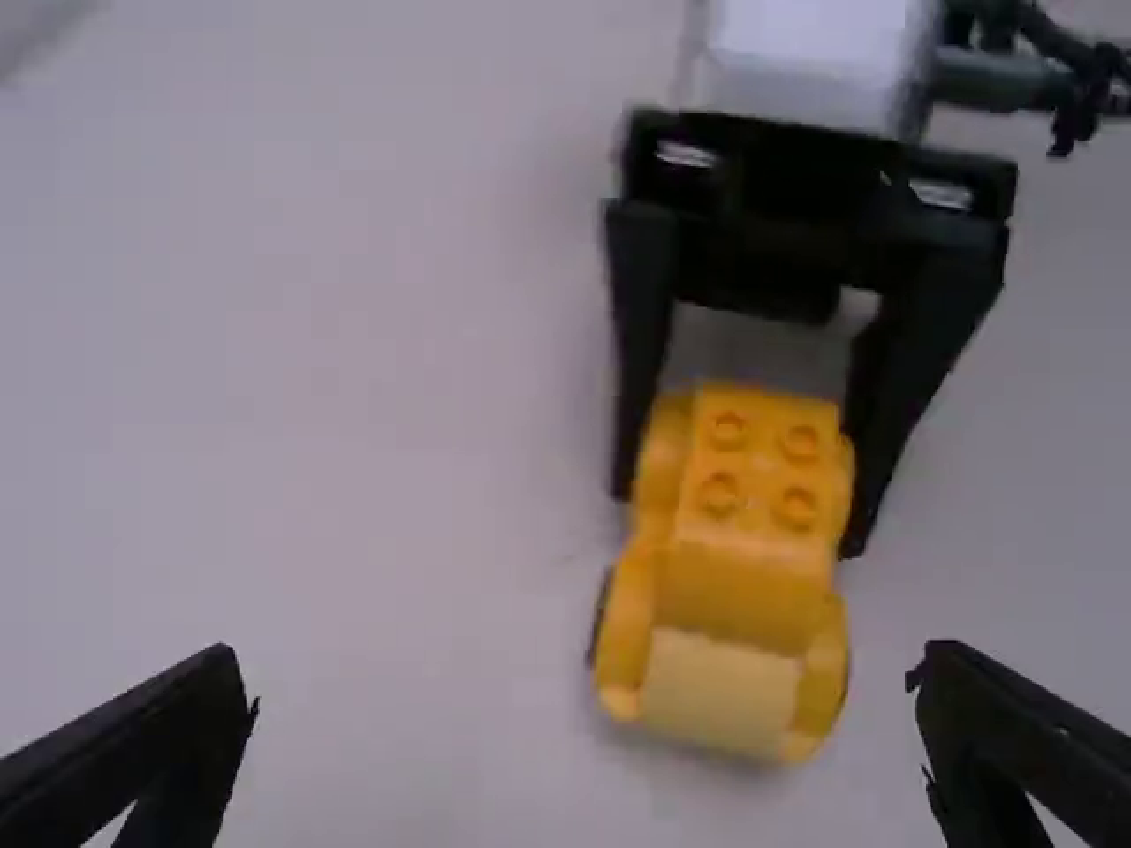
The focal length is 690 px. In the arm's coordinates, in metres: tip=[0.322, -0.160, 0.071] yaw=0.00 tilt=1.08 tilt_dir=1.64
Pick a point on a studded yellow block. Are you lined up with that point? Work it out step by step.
Studded yellow block: pixel (720, 652)
Spot straight below the gripper: (632, 796)
Offset right in the image ≈ 0.025 m
Offset up in the image ≈ 0.027 m
Image right, in the arm's axes = (cos(yaw), sin(yaw)) = (cos(0.00), sin(0.00)) = (1.000, 0.000)
Image up, in the arm's axes = (-sin(yaw), cos(yaw)) = (0.000, 1.000)
Move = offset right · image right + offset up · image up = 0.025 · (1.000, 0.000) + 0.027 · (0.000, 1.000) = (0.025, 0.027) m
Target = tip + move = (0.322, -0.160) + (0.025, 0.027) = (0.347, -0.133) m
Distance to move = √(0.025² + 0.027²) = 0.037 m
Lined up (within 0.02 m)? 0.037 ≥ 0.02, so no
